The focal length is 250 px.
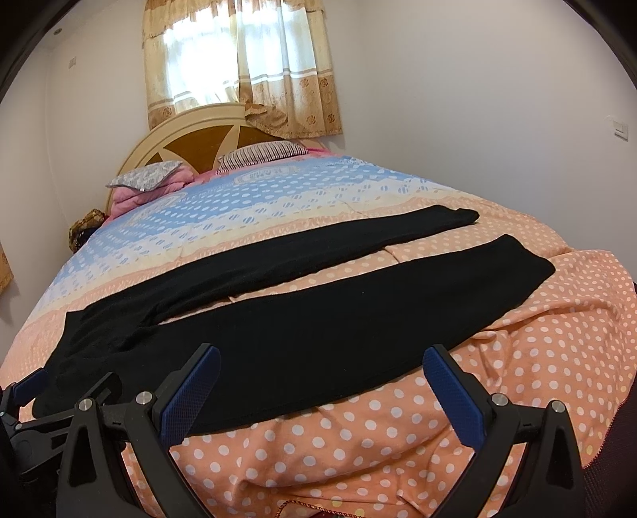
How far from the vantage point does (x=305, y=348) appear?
210 mm

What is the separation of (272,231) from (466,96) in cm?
136.6

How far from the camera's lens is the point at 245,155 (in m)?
1.476

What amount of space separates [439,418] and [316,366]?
0.117m

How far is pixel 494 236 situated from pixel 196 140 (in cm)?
192.7

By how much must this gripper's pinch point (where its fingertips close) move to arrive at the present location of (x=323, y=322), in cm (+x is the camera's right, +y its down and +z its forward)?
(0.1, 1.0, 10.1)

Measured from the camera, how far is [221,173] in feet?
4.574

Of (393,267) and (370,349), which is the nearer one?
(370,349)

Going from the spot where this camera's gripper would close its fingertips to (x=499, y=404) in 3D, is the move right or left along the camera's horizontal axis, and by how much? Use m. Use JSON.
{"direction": "right", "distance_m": 0.058}

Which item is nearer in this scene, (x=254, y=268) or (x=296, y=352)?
(x=296, y=352)

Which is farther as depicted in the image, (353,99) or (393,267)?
(353,99)

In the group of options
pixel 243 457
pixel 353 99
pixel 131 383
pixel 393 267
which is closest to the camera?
pixel 243 457

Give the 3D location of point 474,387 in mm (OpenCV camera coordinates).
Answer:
(55, 40, 68)

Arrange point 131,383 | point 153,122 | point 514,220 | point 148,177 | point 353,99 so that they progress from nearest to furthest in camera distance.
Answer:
point 131,383, point 514,220, point 148,177, point 153,122, point 353,99

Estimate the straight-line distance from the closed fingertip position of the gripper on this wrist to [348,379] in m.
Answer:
0.078

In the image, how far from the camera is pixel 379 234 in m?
0.371

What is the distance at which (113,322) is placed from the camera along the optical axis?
0.280m

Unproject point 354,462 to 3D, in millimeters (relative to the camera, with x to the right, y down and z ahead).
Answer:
(27, 148, 149)

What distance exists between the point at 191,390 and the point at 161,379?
167mm

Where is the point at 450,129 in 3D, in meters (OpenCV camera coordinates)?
(0.797, -0.884, 1.154)

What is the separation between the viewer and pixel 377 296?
25.1 cm

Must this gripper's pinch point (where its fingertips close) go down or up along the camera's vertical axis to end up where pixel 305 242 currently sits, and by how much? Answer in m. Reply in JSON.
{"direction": "up", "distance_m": 0.086}

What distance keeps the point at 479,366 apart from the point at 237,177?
1.247 meters

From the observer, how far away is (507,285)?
0.245 metres

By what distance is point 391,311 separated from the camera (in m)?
0.235

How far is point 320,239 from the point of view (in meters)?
0.389

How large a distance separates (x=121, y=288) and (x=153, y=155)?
5.305 ft
